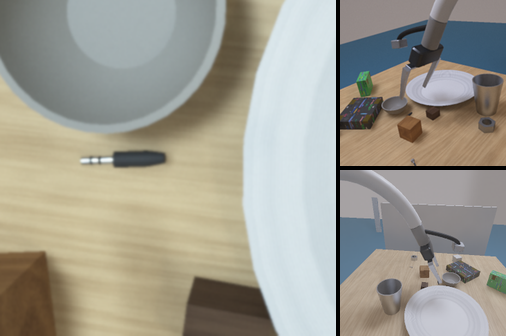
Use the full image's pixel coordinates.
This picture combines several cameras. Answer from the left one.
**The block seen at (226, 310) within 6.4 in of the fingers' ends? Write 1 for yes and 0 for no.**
1

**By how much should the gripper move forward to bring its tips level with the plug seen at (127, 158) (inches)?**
2.6 in.

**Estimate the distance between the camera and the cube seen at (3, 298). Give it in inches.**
7.1 in.

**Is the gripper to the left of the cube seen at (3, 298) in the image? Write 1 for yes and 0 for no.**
0

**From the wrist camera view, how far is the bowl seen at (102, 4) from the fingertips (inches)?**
4.0 in.

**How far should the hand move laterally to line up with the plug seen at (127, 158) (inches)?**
Left: 0.8 in.

